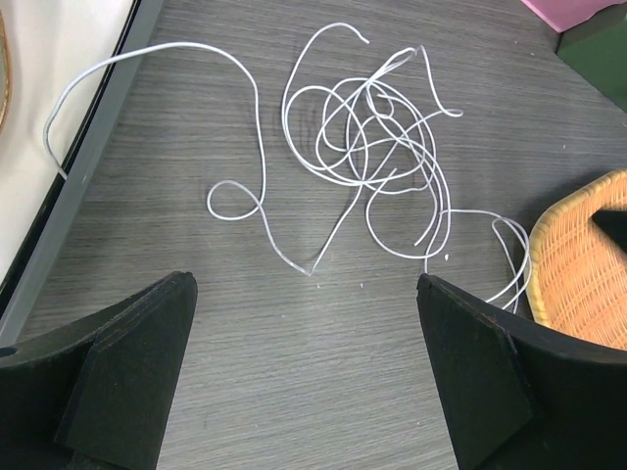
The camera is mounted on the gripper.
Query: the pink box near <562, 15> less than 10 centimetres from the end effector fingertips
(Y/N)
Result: N
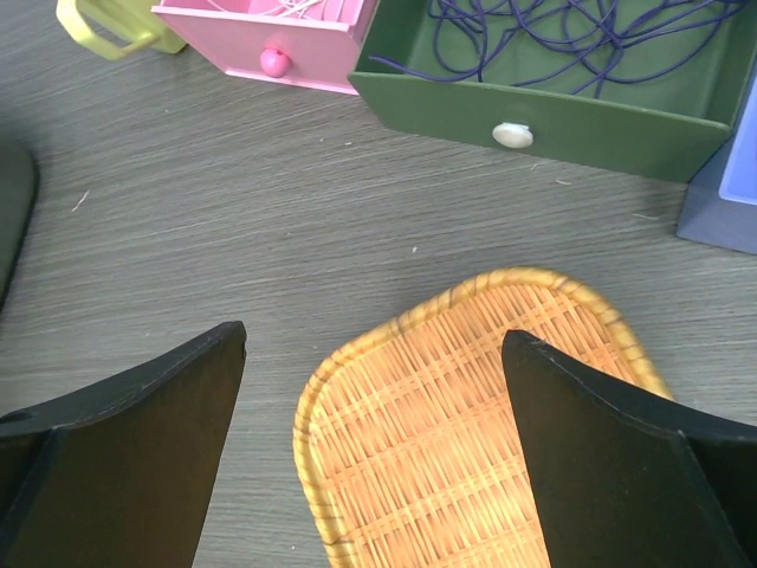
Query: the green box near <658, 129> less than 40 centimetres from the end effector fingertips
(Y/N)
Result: Y
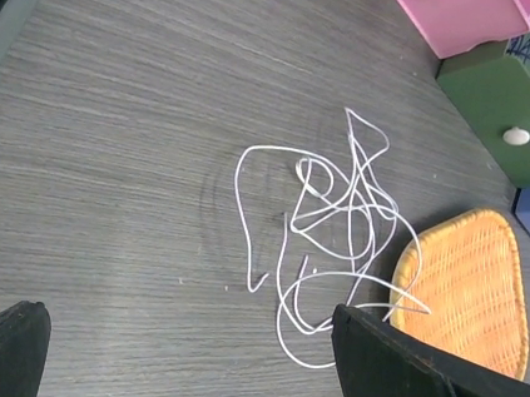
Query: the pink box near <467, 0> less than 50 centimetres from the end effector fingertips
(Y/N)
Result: Y
